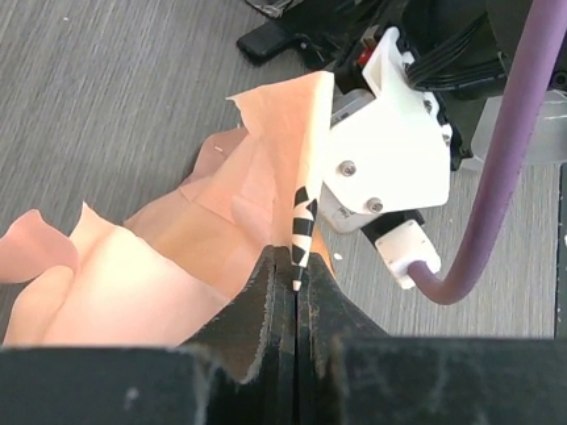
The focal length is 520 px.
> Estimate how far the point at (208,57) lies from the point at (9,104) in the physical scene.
That's roughly 11.1 cm.
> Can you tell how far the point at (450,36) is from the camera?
It's about 20.8 cm away.
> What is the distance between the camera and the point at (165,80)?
Its depth is about 29.6 cm.
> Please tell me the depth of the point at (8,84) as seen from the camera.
Depth: 26.2 cm.
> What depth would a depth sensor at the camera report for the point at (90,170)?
I'd say 27.0 cm.
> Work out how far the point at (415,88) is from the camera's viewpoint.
The camera is 20.7 cm from the point at (415,88).
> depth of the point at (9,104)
Estimated at 26.0 cm.
